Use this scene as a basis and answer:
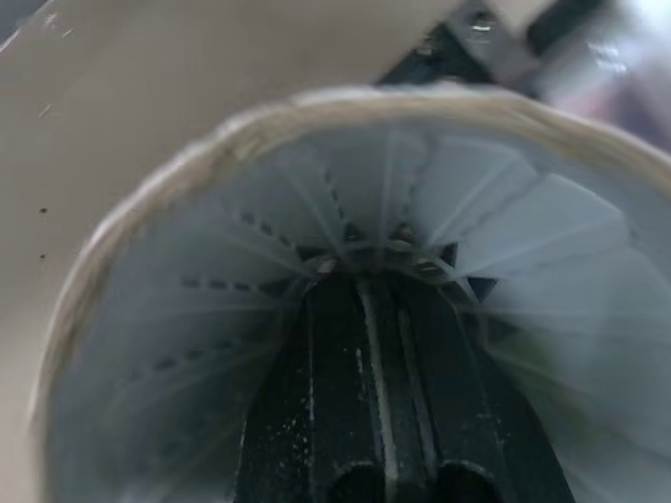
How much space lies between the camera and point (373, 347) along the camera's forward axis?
0.227ft

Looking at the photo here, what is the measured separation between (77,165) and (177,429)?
13.0 centimetres

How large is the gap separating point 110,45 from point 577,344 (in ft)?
0.573

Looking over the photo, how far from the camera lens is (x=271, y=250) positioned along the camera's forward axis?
0.078m

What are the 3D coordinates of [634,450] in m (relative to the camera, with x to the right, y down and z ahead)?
(0.039, 0.026, 0.075)

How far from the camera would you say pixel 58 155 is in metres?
0.178

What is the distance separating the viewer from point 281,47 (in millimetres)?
195

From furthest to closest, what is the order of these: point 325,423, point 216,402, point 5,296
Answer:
point 5,296
point 216,402
point 325,423

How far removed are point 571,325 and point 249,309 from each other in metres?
0.046

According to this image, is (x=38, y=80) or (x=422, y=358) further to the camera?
(x=38, y=80)

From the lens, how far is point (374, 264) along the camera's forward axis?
90mm

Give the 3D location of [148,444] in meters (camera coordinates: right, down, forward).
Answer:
(-0.024, 0.025, 0.072)

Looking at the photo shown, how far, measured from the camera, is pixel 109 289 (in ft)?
0.195

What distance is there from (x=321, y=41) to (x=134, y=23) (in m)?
0.065

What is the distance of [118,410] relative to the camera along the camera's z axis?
66 millimetres

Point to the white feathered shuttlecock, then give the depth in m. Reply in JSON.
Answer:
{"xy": [551, 248], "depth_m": 0.074}

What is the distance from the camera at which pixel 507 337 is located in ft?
0.284

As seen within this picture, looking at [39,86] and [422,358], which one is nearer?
[422,358]
